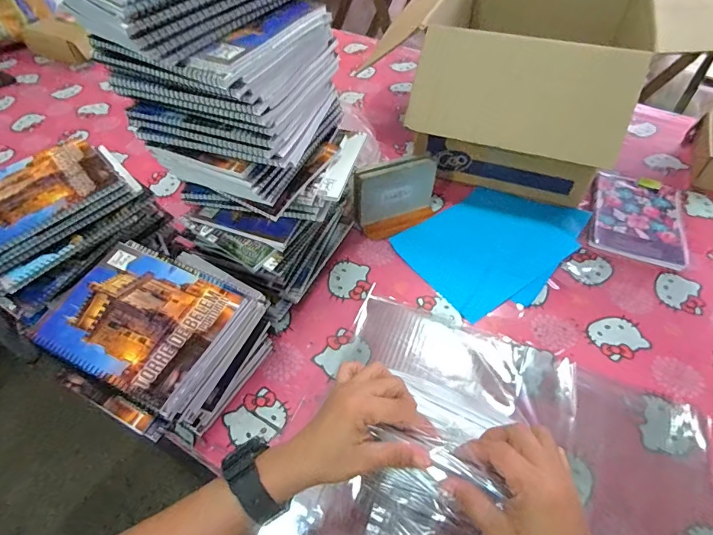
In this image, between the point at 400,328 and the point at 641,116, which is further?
the point at 641,116

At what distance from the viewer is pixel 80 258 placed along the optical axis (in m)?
0.533

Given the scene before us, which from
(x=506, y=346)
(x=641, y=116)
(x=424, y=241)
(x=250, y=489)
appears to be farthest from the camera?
(x=641, y=116)

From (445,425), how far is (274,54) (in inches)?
14.82

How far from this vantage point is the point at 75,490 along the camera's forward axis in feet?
4.331

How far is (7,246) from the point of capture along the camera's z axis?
47.3 centimetres

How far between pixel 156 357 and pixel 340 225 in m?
0.390

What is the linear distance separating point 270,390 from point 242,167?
1.043ft

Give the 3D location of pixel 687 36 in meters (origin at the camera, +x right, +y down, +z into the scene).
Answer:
(0.474, -0.331, 0.608)

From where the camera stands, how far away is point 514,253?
764 millimetres

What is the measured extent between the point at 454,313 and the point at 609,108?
0.382m

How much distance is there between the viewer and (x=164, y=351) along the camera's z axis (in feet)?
1.480

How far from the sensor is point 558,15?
3.206 ft

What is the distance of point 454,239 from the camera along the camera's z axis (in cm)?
78.4

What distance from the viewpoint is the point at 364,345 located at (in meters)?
0.640

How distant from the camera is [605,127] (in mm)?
630

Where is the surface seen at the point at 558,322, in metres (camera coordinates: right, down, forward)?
(0.320, 0.087, 0.668)

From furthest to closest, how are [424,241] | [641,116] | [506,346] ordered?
1. [641,116]
2. [424,241]
3. [506,346]

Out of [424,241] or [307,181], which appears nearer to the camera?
[307,181]

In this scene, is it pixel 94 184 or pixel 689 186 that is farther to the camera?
pixel 689 186

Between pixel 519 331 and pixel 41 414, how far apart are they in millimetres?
1547

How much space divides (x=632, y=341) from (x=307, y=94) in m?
0.594

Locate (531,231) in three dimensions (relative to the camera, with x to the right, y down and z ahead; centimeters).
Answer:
(33.1, -6.9, 79.9)
